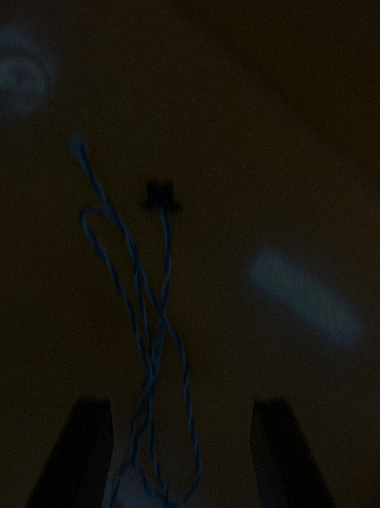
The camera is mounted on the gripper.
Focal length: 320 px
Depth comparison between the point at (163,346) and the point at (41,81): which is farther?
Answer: the point at (163,346)
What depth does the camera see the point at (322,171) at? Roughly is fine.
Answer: 0.12 m
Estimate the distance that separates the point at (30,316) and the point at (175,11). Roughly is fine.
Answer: 0.12 m
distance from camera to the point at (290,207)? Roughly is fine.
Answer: 0.12 m
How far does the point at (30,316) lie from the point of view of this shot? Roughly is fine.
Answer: 0.12 m
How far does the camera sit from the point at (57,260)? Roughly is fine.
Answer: 0.11 m
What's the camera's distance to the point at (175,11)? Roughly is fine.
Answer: 0.11 m
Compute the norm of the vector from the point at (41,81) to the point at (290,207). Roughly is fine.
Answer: 0.10 m
